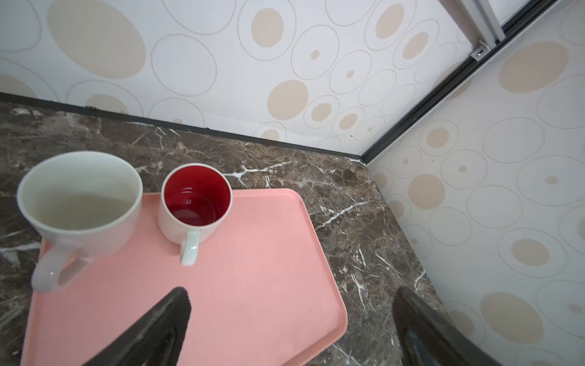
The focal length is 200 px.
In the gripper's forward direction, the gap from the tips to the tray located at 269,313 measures 13.1 cm.
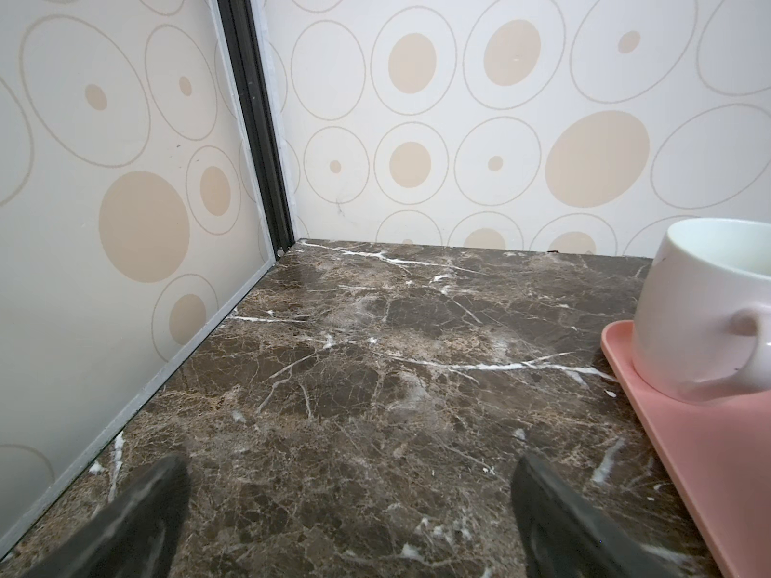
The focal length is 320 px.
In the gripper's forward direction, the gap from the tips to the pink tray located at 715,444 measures 7.5 cm.
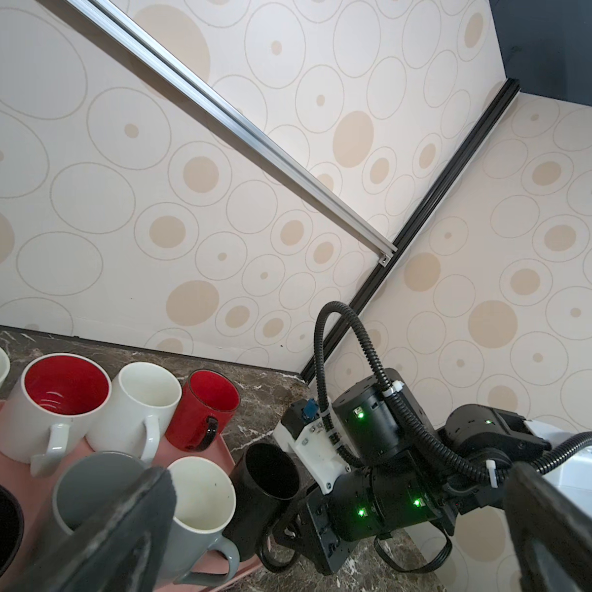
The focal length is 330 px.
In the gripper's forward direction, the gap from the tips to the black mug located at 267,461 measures 24.1 cm.
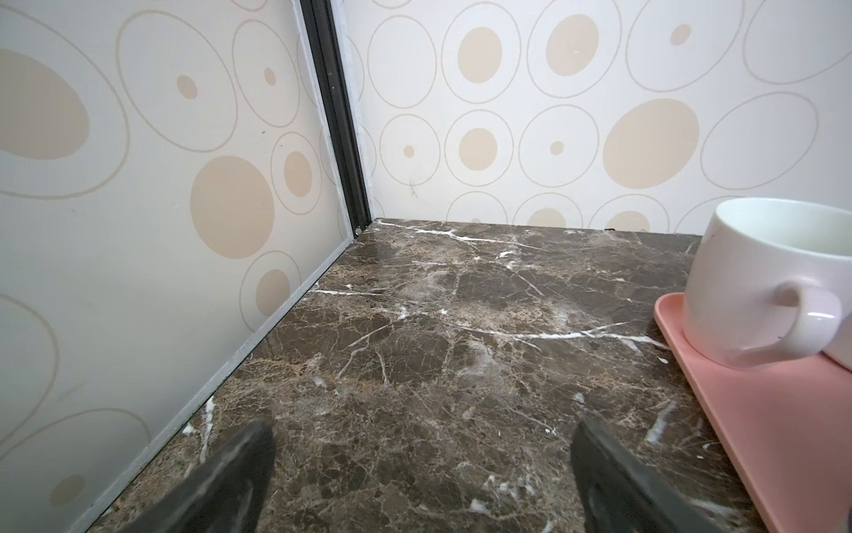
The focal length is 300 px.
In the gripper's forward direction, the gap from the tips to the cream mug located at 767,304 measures 8.9 cm.
